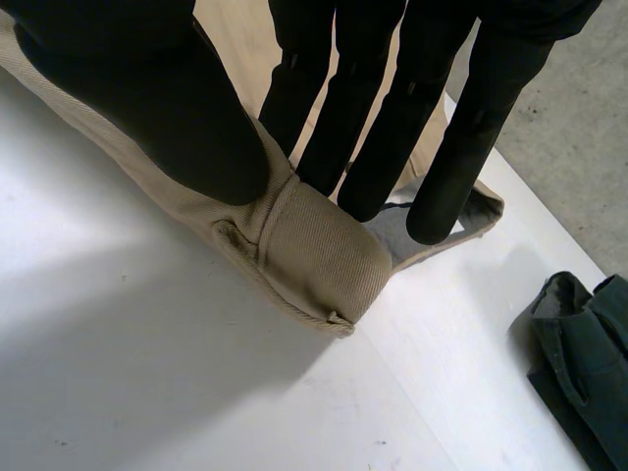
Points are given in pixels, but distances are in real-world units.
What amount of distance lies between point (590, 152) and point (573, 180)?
4.5cm

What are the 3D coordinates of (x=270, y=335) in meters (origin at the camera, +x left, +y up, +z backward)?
(0.019, -0.047, -0.178)

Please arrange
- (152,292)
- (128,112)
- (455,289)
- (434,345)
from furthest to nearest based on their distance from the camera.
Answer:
(455,289)
(434,345)
(152,292)
(128,112)

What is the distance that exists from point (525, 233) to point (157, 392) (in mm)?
468

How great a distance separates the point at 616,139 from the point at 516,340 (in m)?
0.427

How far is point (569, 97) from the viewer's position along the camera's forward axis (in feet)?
1.869

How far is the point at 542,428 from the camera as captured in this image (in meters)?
0.256

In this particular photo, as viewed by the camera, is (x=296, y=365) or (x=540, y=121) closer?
(x=296, y=365)

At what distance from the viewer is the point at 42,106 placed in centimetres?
17.8

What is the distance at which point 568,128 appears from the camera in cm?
57.9

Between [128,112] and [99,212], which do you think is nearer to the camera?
[128,112]

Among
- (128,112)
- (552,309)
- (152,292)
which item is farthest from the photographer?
(552,309)

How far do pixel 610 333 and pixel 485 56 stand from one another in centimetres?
25.7

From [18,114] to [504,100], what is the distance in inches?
7.65

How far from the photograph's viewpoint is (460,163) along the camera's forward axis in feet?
0.396

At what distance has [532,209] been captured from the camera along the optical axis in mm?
562

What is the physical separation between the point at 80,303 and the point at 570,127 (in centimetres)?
67.2

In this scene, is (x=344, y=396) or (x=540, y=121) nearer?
(x=344, y=396)

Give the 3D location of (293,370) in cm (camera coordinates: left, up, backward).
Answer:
(0.8, -6.3, -17.5)

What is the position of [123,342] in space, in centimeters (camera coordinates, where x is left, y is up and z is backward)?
(6.9, -4.1, -14.1)

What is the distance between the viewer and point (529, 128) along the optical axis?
0.611 meters

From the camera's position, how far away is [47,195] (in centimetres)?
15.6

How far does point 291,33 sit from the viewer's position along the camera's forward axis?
12.2cm
